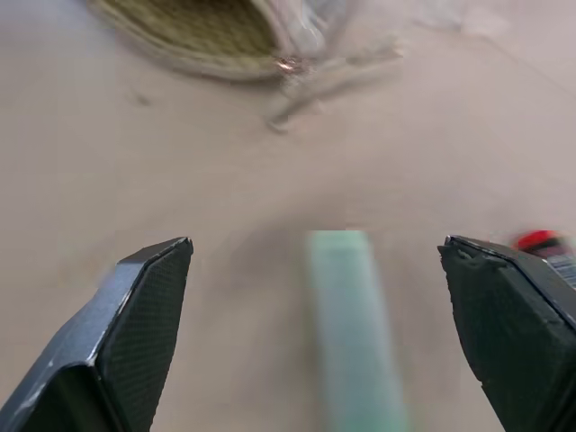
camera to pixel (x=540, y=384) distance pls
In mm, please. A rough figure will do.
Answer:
61 mm
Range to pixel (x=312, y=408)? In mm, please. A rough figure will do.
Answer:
125 mm
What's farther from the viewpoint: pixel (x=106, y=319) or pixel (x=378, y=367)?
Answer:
pixel (x=378, y=367)
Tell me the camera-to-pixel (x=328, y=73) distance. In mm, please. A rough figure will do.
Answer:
222 mm
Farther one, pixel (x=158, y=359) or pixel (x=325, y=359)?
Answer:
pixel (x=325, y=359)
